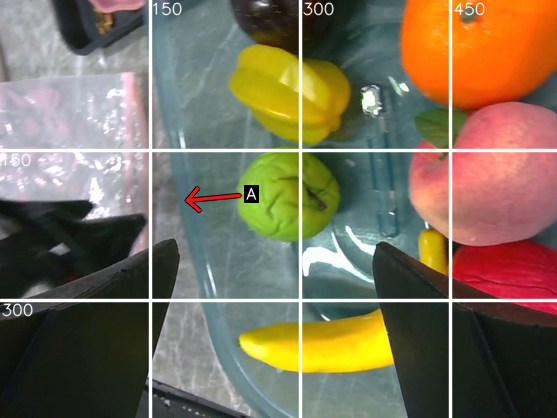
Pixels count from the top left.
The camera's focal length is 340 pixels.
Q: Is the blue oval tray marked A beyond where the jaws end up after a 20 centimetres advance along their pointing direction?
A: no
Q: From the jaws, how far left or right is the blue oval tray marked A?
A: 9.7 centimetres to the left
